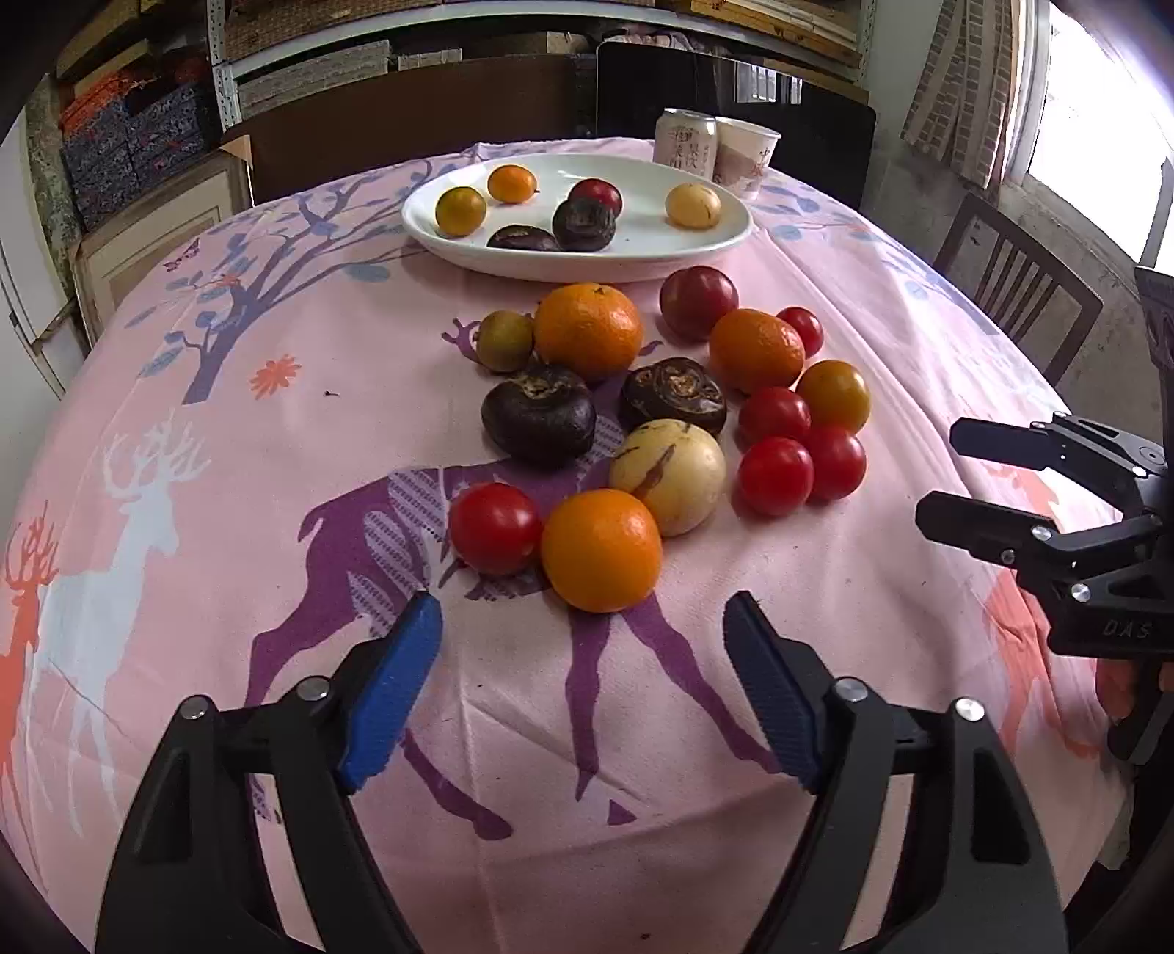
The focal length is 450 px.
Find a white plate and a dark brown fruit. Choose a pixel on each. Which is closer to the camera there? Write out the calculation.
White plate: at (646, 220), depth: about 31.1 cm
Dark brown fruit: at (679, 389), depth: about 17.1 cm
Depths: 17.1 < 31.1
Closer: dark brown fruit
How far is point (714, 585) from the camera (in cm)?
14.6
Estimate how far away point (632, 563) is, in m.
0.124
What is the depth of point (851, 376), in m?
0.168
